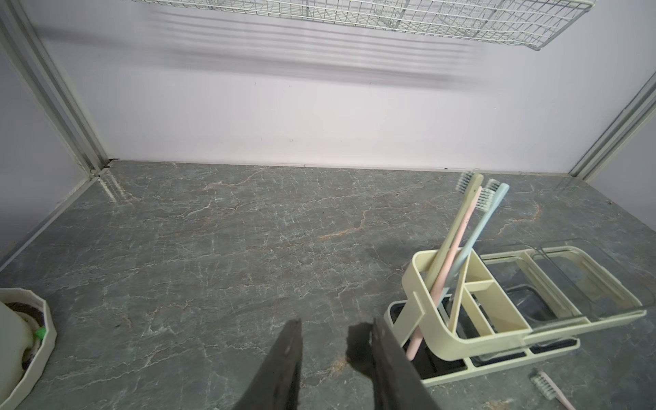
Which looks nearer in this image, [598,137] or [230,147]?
[230,147]

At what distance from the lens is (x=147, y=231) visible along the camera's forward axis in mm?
349

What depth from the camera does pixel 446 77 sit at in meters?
0.47

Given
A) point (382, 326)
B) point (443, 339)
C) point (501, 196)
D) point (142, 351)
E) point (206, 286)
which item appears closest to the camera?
point (382, 326)

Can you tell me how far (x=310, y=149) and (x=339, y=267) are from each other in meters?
0.28

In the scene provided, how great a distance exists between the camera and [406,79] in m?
0.46

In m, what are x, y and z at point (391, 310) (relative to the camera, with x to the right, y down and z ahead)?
(0.074, 0.123, 0.280)

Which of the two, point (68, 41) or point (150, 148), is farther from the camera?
point (150, 148)

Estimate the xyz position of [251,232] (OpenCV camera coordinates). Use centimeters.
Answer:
(-12.7, 4.5, 36.7)

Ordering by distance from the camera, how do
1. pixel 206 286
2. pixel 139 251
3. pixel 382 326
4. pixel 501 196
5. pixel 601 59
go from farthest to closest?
pixel 601 59, pixel 139 251, pixel 206 286, pixel 501 196, pixel 382 326

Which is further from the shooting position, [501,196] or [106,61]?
[106,61]

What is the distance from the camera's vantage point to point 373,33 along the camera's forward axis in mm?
413

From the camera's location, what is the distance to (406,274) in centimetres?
22.5

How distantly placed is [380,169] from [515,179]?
341 millimetres

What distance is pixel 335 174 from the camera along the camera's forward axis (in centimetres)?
50.3

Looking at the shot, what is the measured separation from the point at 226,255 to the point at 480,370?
0.34 m

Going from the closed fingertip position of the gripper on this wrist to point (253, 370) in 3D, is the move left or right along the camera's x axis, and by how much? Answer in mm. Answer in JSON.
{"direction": "left", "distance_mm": 81}

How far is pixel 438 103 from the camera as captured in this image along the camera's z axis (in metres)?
0.50

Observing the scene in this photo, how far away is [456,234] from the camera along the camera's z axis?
21.9cm

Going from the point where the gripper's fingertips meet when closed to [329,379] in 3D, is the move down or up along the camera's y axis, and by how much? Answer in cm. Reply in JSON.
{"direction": "down", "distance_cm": 12.3}

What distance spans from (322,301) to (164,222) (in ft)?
0.90

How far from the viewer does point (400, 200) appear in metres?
0.46

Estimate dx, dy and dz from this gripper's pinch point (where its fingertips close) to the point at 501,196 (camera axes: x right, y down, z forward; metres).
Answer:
(0.156, -0.055, 0.116)

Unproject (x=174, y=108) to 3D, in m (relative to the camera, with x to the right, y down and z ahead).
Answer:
(-0.305, -0.171, 0.450)

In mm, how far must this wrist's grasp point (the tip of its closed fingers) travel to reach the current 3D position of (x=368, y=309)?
222

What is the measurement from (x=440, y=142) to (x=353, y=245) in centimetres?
35.3

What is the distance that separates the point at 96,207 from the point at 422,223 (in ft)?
1.81
